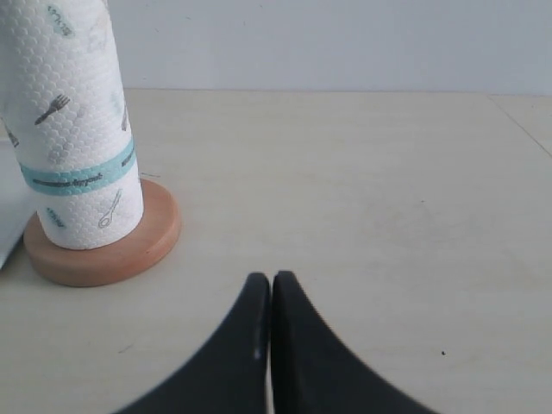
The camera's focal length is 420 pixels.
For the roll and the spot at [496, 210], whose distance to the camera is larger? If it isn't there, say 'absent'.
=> the spot at [496, 210]
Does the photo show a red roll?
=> no
